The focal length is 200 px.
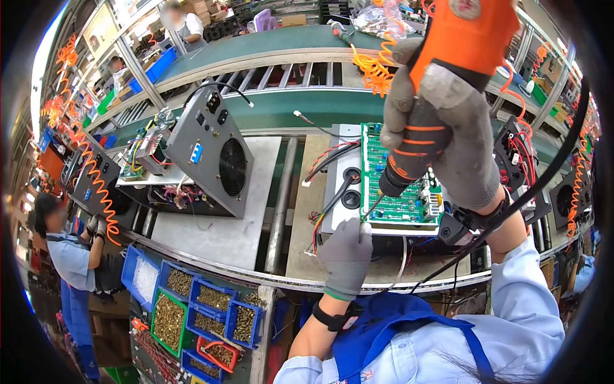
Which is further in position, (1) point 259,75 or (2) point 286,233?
(1) point 259,75

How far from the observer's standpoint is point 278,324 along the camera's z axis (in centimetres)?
64.3

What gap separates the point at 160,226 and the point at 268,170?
1.977 ft

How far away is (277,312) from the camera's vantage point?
0.661 meters

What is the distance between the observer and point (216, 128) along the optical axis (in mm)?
513

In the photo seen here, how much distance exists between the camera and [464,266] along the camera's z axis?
498 millimetres

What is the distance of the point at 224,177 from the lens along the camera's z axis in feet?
1.854

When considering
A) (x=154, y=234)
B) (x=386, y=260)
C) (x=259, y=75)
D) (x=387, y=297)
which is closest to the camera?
(x=387, y=297)

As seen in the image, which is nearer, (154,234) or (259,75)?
(154,234)

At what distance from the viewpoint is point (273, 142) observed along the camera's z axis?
868 mm

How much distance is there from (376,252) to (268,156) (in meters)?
0.577

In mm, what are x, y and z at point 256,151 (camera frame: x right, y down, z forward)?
(-224, -150, 848)

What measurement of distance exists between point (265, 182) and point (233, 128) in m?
0.257

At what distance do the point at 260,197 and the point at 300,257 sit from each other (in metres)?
0.278

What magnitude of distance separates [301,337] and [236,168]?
1.831 ft

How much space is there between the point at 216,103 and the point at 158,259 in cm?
68.3

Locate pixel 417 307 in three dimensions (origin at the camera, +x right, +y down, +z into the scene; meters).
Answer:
(0.267, 0.296, 0.350)

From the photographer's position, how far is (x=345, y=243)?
293 millimetres

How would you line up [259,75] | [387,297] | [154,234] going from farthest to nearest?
[259,75]
[154,234]
[387,297]

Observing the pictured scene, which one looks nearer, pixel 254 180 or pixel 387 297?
pixel 387 297

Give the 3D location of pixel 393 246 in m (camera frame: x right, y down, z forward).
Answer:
(0.289, 0.206, 0.595)

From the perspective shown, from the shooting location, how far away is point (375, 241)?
1.976ft

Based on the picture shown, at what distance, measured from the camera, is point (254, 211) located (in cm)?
71.6
